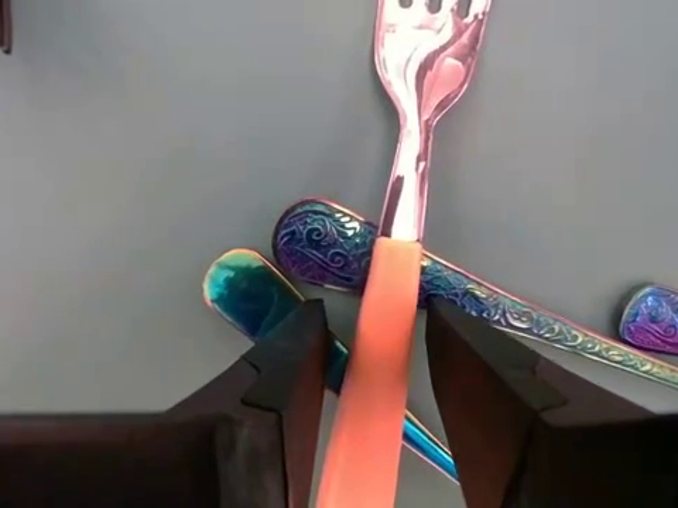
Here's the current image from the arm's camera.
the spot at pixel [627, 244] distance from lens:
12 centimetres
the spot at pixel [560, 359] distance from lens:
12 centimetres
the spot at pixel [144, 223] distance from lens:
11 centimetres
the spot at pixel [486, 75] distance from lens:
11 centimetres
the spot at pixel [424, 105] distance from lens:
11 centimetres
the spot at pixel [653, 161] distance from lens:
12 centimetres
